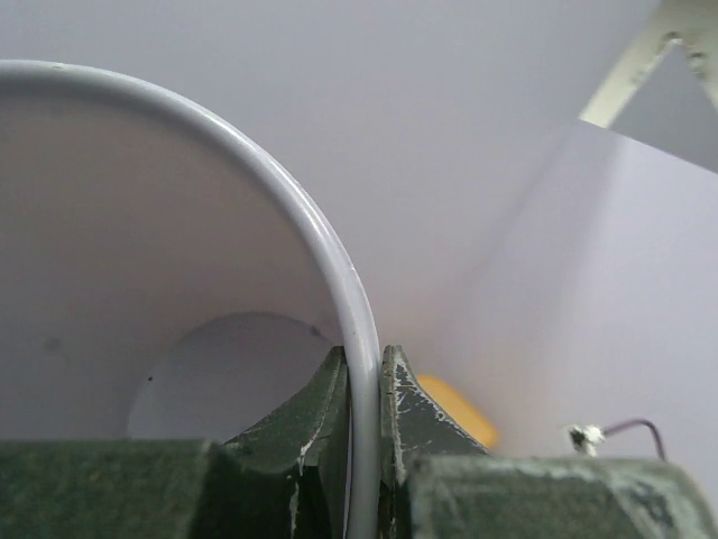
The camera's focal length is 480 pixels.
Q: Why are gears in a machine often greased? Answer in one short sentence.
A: Grease reduces friction and wear between the gear teeth.
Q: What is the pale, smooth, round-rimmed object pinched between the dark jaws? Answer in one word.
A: Cup
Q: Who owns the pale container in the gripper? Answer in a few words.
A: Can't tell from the photo.
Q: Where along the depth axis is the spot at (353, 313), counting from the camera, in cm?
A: Around 12.9 cm.
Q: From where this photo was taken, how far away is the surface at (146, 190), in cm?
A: Close to 18.1 cm.
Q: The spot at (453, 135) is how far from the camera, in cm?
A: Its depth is about 83.9 cm.
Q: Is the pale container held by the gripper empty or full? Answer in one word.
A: Empty
